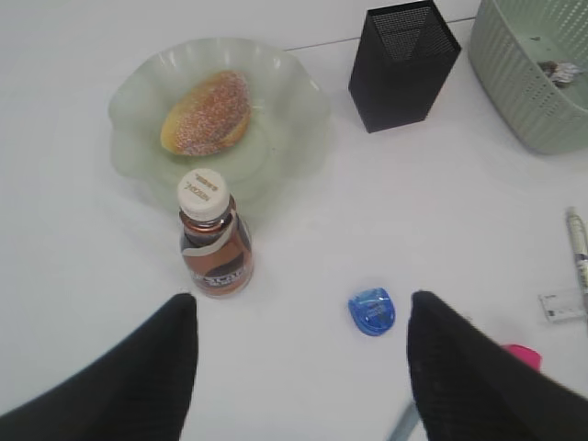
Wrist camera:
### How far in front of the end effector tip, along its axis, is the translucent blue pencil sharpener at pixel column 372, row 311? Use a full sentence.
The remaining forward travel before the fingers are even with the translucent blue pencil sharpener at pixel column 372, row 311 is 240mm.

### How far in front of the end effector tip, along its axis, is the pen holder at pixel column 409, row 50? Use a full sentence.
The remaining forward travel before the fingers are even with the pen holder at pixel column 409, row 50 is 421mm.

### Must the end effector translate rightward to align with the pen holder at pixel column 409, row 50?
Yes

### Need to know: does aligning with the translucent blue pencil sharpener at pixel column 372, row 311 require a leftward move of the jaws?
No

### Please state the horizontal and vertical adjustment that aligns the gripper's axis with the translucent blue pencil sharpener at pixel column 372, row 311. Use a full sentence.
To line the gripper up with the translucent blue pencil sharpener at pixel column 372, row 311 in its own frame, it should move 65mm right and 160mm down.

